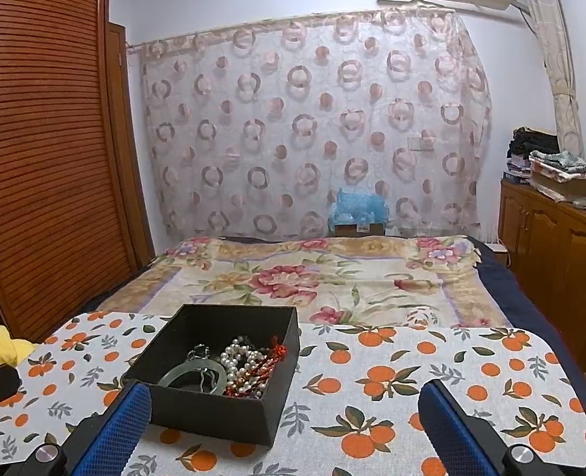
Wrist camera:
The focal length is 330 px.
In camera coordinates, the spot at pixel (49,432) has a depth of 22.5 centimeters.
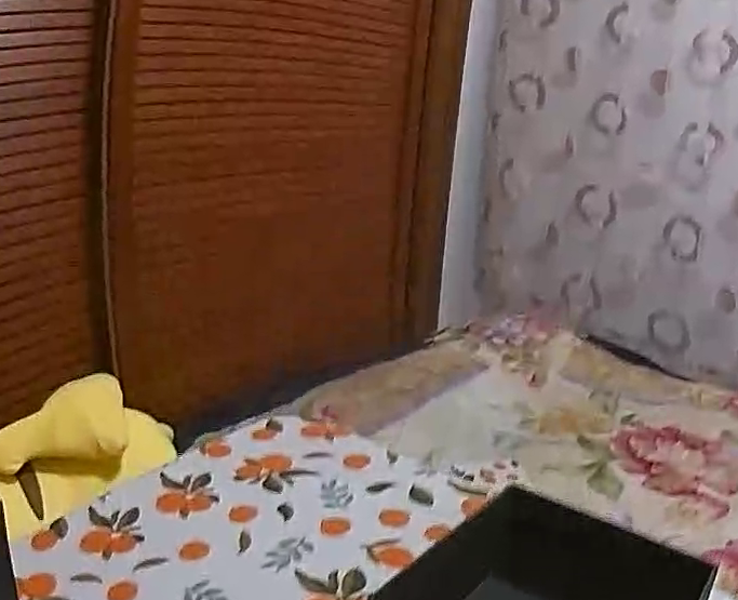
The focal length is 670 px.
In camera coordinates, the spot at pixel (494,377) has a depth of 133.7 centimeters.
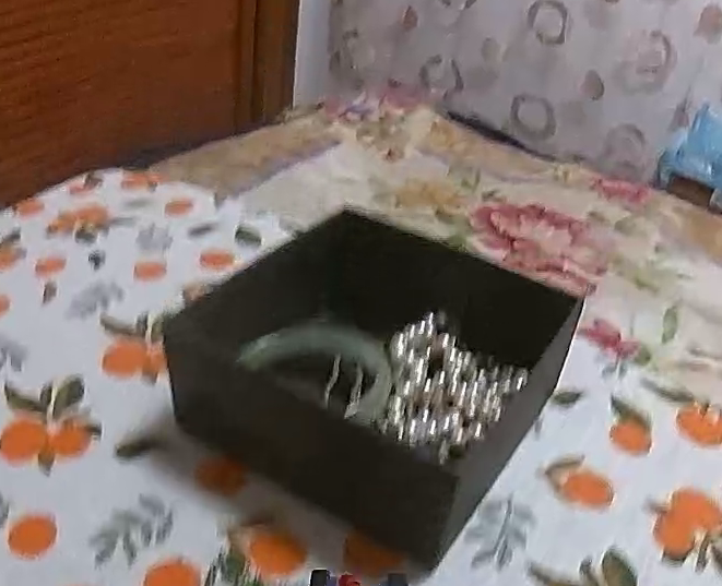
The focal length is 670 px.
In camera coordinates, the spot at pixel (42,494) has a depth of 24.2 centimeters.
